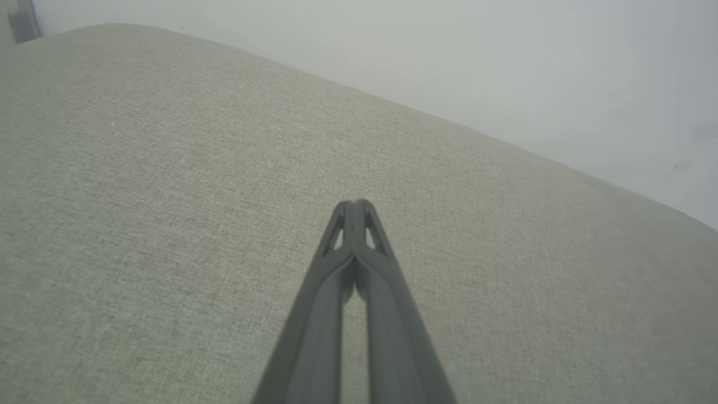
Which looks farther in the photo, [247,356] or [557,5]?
[557,5]

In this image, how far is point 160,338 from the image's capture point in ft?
0.505

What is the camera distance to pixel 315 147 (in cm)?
28.8

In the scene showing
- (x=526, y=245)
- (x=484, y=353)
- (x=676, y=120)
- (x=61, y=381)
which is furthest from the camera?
(x=676, y=120)

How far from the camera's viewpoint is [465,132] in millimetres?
428

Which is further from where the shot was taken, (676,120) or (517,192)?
(676,120)

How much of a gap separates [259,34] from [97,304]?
589 millimetres

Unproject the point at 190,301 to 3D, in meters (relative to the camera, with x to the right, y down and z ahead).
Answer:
(-0.092, 0.054, 0.168)

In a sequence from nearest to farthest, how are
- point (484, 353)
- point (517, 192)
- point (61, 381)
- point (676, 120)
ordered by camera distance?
point (61, 381)
point (484, 353)
point (517, 192)
point (676, 120)

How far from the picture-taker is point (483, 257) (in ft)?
0.815

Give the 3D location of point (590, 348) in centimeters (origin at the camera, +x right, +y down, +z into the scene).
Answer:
(17.3, 11.0, 22.0)

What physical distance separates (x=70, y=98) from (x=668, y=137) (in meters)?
0.989

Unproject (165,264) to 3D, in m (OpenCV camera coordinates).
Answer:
(-0.111, 0.036, 0.176)

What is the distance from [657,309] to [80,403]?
42.1 centimetres

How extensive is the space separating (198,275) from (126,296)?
0.116 feet

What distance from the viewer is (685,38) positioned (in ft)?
1.599

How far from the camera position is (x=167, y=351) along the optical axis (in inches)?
5.96

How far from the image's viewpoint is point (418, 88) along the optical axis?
621 mm

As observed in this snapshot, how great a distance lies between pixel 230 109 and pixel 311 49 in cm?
37.3

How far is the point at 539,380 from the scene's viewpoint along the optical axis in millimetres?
193

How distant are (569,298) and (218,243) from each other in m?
0.271

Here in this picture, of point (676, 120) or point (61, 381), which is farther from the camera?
point (676, 120)

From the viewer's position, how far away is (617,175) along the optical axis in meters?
0.687
